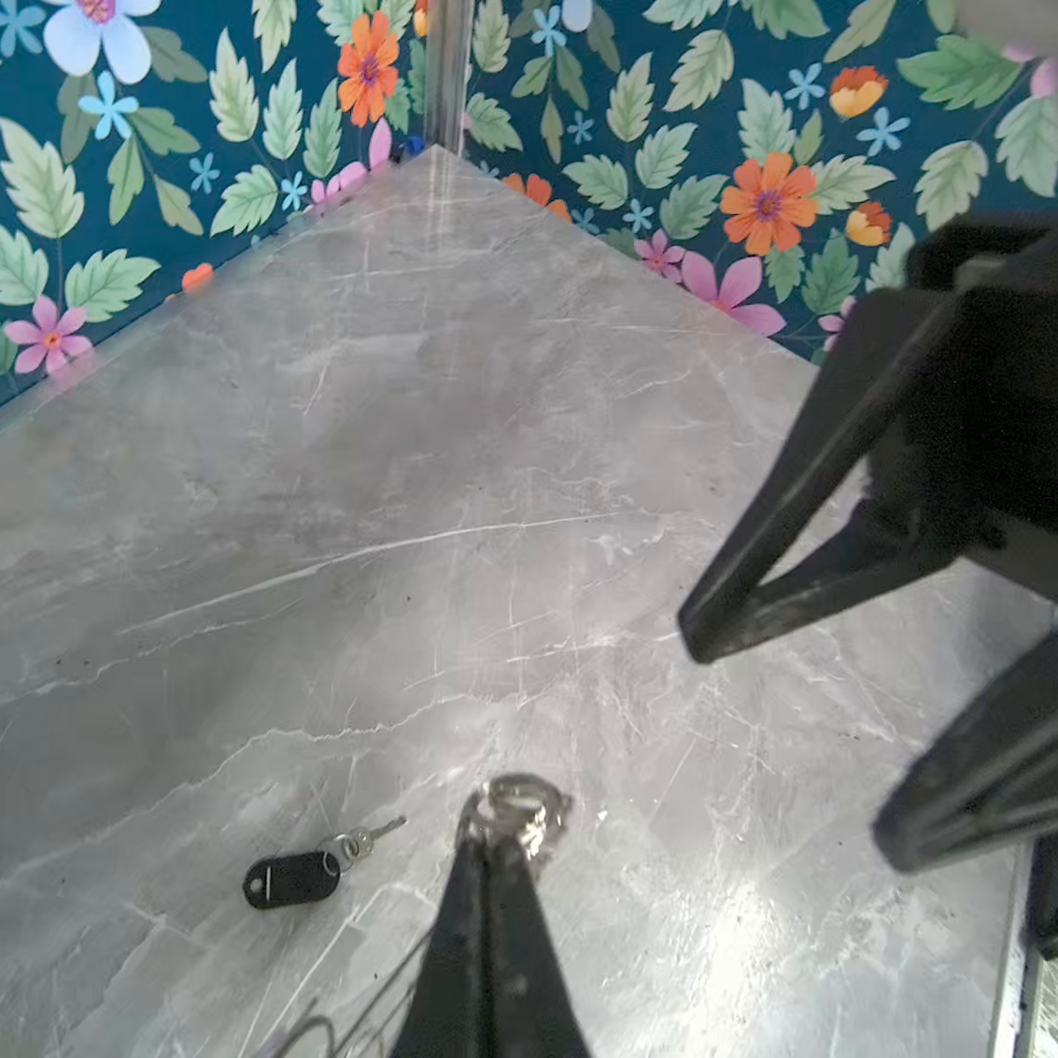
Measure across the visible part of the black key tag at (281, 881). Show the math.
Physical span ~ 5.0 cm
Opposite edges: (242, 887), (340, 873)
Span in pixels = sqrt((340 - 242)**2 + (887 - 873)**2) = 99 px
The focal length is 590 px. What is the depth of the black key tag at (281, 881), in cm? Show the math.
Depth = focal length * physical span / span in pixels = 590 * 5.0 / 99 = 29.8 cm
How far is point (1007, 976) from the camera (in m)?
0.339
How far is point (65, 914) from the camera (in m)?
0.295
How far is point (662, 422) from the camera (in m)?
0.505
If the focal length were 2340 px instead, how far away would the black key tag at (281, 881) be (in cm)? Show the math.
Depth = focal length * physical span / span in pixels = 2340 * 5.0 / 99 = 118.2 cm
